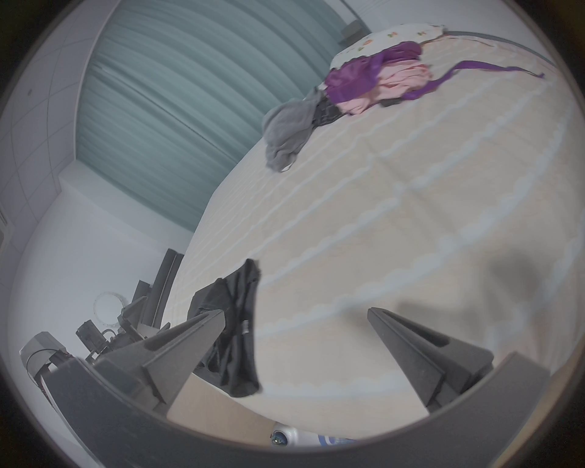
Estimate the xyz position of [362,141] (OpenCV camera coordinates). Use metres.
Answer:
(0.119, -0.157, 0.231)

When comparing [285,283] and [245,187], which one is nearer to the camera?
[285,283]

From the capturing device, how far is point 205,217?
3.477 ft

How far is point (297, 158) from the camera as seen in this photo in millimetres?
381

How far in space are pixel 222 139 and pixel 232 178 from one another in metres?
0.732

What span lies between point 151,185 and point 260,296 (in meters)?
2.534

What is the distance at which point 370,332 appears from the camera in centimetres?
11.0

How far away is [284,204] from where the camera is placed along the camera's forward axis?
310mm

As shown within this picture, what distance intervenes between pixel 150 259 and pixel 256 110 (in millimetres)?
2439

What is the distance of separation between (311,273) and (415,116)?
0.283 meters

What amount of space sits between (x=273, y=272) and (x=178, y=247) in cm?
266.7

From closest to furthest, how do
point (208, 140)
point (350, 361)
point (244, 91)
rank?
point (350, 361), point (244, 91), point (208, 140)

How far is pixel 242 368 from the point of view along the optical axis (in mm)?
168

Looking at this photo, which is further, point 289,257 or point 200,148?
point 200,148

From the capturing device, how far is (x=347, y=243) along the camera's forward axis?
0.558ft

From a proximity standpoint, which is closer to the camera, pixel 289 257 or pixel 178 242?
pixel 289 257

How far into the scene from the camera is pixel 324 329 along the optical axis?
0.455 feet

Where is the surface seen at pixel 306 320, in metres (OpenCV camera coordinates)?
(0.016, 0.092, 0.158)

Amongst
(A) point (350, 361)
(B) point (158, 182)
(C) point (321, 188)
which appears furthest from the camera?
(B) point (158, 182)

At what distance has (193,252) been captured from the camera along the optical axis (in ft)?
2.562

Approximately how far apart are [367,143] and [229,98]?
153.3cm

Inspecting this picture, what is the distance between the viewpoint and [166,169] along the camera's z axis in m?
1.559

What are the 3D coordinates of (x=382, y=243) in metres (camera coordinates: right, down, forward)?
(0.087, 0.009, 0.141)
